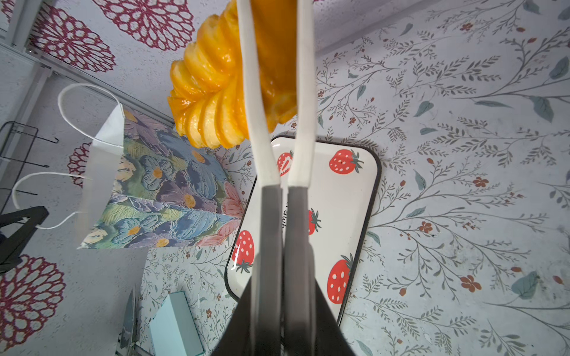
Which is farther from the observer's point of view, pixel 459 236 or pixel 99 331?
pixel 99 331

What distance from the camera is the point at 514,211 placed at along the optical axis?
0.25m

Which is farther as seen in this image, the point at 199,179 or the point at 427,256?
the point at 199,179

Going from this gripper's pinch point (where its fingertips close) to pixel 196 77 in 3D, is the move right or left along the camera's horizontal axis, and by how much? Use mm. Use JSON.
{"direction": "left", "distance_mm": 62}

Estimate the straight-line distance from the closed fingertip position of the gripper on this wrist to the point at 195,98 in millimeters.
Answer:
142

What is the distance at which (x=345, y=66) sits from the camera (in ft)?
1.46

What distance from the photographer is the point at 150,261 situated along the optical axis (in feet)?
2.18

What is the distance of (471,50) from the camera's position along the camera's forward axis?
1.053 feet

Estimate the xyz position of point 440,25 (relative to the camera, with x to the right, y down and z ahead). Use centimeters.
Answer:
(28.3, -24.9, 35.7)

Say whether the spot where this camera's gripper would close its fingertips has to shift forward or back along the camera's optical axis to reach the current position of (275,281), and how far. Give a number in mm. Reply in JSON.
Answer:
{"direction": "back", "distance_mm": 29}

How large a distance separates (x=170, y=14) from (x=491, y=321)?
758 mm

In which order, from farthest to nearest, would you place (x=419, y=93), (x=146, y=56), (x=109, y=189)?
(x=146, y=56) → (x=109, y=189) → (x=419, y=93)

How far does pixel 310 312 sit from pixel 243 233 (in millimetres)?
427

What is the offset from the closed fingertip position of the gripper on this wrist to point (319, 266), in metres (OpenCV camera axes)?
(0.066, 0.107, 0.265)

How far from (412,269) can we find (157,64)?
78.0cm

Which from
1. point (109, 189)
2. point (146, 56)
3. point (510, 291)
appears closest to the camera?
point (510, 291)

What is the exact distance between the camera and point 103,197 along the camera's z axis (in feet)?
1.24

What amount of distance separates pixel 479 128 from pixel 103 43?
2.812 ft

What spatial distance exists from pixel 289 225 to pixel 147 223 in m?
0.36

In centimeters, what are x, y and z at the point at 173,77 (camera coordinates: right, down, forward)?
(-9.1, -7.4, 16.4)

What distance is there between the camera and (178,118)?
178 millimetres

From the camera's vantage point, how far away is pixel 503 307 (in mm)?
236

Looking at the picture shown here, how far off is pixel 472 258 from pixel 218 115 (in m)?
0.35

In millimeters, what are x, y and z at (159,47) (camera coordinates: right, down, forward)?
(-337, -324, 544)

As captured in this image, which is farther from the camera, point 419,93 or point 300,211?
point 419,93

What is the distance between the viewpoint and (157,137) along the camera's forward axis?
386 mm

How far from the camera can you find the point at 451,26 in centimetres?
34.6
